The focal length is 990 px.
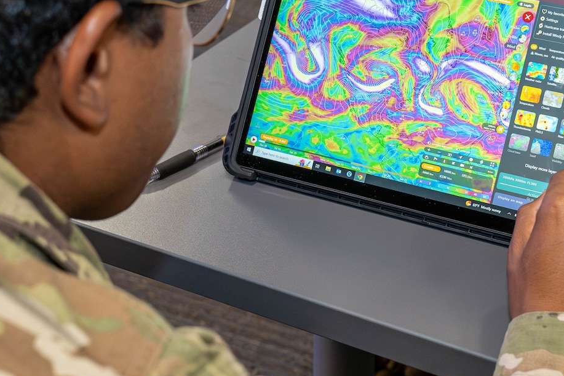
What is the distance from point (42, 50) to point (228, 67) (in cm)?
55

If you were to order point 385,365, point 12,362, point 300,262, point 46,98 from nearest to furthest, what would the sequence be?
point 12,362 → point 46,98 → point 300,262 → point 385,365

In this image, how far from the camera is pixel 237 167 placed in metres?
0.91

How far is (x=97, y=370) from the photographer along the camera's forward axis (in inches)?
19.1

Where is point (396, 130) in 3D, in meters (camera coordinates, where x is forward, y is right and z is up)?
(0.86, 0.10, 0.05)

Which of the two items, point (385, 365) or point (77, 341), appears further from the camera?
point (385, 365)

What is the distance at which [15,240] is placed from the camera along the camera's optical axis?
534mm

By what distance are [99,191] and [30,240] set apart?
0.11 m

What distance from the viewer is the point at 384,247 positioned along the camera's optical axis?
82cm

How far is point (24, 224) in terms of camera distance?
542 millimetres

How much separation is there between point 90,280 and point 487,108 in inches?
16.4

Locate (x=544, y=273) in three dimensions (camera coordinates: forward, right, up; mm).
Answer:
(731, 194, -63)

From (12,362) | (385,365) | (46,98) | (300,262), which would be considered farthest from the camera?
(385,365)

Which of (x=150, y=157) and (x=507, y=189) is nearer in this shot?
(x=150, y=157)

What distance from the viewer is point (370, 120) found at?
87 cm

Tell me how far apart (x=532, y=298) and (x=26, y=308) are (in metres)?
0.38

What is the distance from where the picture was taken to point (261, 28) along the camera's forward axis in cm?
90

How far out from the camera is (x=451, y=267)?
31.5 inches

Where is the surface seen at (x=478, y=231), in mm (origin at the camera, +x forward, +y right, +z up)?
(827, 165, -36)

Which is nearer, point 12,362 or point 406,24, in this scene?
point 12,362

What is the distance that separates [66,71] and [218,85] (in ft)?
1.67

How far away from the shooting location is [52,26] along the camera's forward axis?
1.76 ft

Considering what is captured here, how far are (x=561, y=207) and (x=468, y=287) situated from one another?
0.10 meters
